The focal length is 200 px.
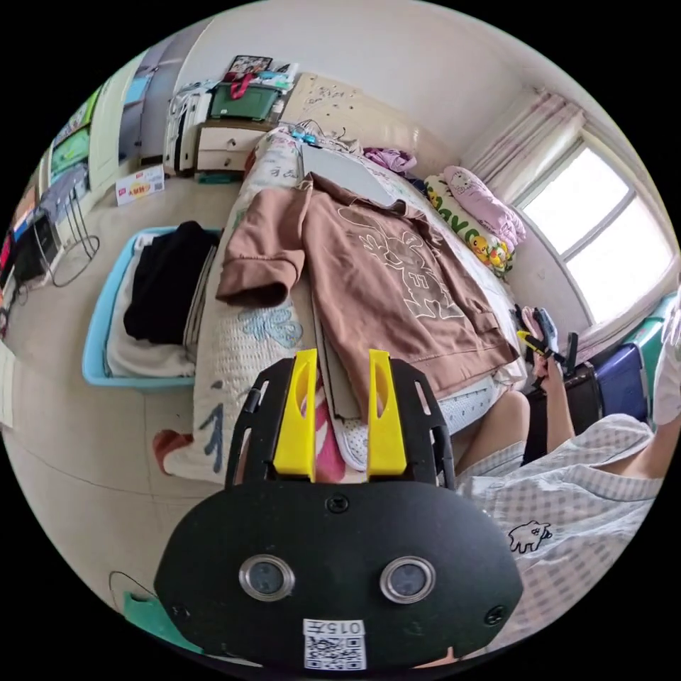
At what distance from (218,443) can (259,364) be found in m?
0.105

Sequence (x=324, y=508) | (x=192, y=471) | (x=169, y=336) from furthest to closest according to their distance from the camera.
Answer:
1. (x=169, y=336)
2. (x=192, y=471)
3. (x=324, y=508)

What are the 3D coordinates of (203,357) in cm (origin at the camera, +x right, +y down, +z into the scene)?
(-18.0, 1.4, 22.0)

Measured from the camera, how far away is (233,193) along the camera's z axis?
110.0 cm

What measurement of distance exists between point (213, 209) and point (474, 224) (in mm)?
1864

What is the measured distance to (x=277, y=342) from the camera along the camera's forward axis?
0.250 meters

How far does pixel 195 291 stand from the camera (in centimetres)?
46.8

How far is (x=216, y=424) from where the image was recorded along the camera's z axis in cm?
18.8

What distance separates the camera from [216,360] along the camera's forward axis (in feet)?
0.714

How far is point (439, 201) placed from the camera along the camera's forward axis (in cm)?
133.0

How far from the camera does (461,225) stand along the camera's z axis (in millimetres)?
1203

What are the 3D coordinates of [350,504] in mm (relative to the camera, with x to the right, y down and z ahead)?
(2, 43, 45)

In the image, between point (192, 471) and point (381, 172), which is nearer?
point (192, 471)

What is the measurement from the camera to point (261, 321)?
253 millimetres

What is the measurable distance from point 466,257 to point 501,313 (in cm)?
55.1

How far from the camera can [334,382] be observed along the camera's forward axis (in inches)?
9.78

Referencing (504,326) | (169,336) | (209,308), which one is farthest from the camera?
(504,326)

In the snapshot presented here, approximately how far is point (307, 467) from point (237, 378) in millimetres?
190

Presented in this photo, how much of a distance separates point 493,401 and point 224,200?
1.835 metres

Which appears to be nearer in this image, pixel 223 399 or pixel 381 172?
pixel 223 399

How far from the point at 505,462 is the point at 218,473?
2.095 feet

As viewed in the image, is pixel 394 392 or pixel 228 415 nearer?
pixel 394 392

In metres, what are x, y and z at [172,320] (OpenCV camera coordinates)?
(-0.446, -0.071, 0.406)
